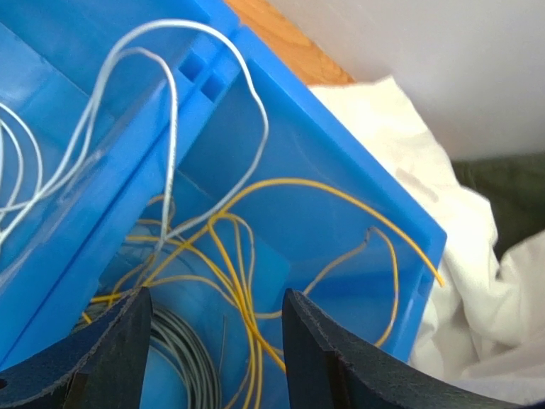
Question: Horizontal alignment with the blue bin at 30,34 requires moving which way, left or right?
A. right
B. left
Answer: B. left

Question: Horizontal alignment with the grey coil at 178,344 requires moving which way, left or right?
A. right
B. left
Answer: B. left

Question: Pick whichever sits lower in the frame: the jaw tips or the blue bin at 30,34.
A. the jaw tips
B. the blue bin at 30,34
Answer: A. the jaw tips

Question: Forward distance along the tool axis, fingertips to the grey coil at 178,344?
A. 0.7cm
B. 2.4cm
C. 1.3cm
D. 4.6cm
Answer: D. 4.6cm

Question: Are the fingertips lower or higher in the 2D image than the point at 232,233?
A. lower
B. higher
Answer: A. lower

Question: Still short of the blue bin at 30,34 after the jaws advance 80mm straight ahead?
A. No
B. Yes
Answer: B. Yes

